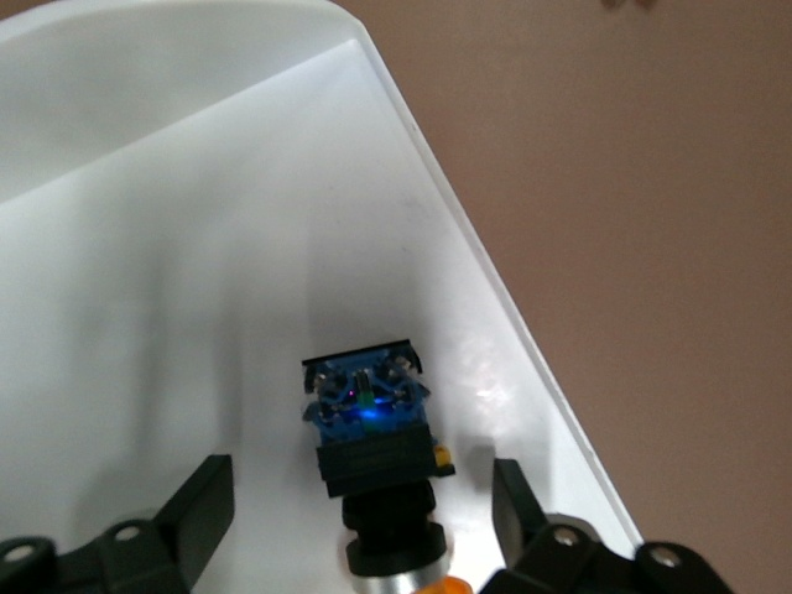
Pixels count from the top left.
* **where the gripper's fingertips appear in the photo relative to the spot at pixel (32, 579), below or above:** above
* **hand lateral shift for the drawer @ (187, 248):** left by 3 inches
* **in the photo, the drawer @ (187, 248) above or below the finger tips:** above
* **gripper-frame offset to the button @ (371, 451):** right by 0 inches, then up by 1 inch, then back by 1 inch
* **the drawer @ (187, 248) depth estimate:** 7 inches
